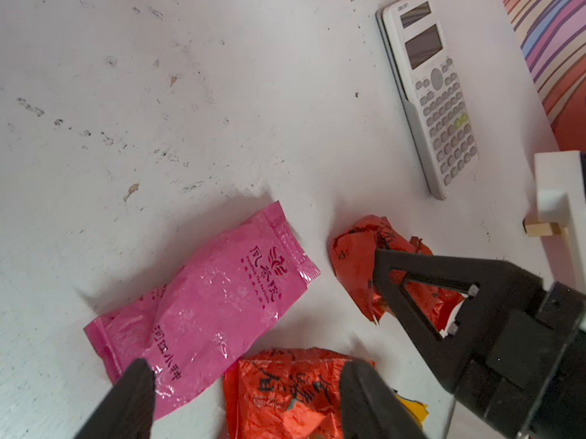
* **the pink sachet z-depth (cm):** 18.7
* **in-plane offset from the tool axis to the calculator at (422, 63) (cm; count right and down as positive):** [+15.6, -0.9]
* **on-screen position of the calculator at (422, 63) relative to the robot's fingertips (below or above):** above
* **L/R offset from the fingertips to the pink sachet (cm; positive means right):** -2.6
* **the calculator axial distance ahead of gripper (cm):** 27.9
